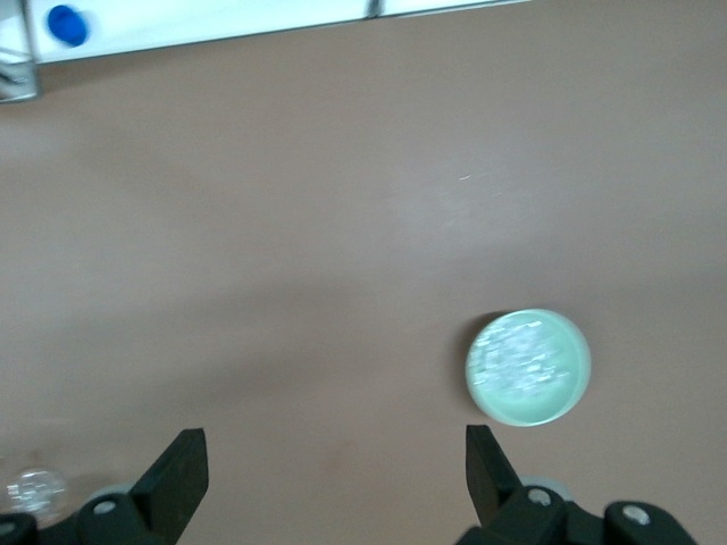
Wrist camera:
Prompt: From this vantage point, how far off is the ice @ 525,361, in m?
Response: 0.528 m

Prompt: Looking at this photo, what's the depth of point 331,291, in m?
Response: 0.546 m

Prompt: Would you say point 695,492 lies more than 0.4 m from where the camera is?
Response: Yes

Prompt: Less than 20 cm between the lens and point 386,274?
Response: No

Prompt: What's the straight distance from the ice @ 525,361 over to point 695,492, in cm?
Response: 29.8 cm

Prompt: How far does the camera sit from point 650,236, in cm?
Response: 54.7 cm

